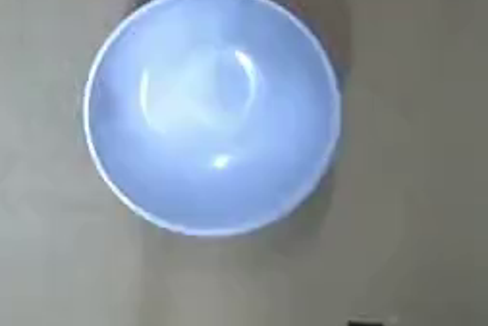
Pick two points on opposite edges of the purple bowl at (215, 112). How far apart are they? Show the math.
Real span ≈ 14.1 cm
Edge pixels: (83, 111), (342, 111)
Span in pixels = 342 - 83 = 259 px
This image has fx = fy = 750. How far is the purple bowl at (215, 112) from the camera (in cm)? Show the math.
Depth = focal length × real span / span in pixels = 750 × 14.1 / 259 = 40.8 cm
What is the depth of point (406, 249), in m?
0.46
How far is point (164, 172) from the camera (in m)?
0.43
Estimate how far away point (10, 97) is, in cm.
44.7
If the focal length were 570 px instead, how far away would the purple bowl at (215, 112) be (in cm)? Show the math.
Depth = focal length × real span / span in pixels = 570 × 14.1 / 259 = 31.0 cm
